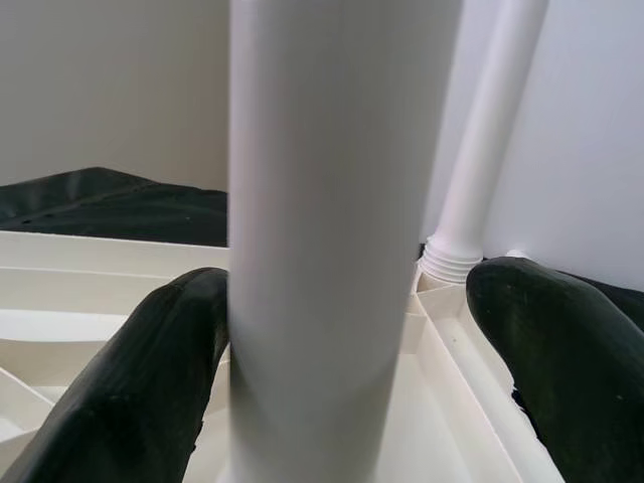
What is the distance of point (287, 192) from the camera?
0.07 meters

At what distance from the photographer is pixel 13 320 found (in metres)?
0.26

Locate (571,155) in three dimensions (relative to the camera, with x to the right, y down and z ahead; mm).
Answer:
(230, -75, 374)

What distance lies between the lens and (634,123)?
1.151ft

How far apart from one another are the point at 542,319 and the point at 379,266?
0.105 ft

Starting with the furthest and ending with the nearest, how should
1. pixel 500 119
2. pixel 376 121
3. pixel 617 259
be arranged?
1. pixel 617 259
2. pixel 500 119
3. pixel 376 121

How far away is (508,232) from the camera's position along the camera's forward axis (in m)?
0.41

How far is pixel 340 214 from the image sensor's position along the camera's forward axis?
0.06m

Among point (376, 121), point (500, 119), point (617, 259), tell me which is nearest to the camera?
point (376, 121)

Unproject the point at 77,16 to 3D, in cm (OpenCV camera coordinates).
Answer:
(-47.6, -42.7, 78.5)

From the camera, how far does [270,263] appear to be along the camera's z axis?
7.0 centimetres

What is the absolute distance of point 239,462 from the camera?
0.293ft

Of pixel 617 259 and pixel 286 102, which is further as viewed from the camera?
pixel 617 259

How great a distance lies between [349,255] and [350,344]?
1.8cm

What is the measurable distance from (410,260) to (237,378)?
0.04 meters

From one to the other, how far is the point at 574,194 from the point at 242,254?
0.40 meters

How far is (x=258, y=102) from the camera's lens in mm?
63

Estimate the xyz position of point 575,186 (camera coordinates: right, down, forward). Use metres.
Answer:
(0.237, -0.046, 0.379)

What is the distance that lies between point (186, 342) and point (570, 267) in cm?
42.5

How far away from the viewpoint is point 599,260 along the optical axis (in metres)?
0.39

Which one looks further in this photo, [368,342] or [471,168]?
[471,168]

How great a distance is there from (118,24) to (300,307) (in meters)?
0.94
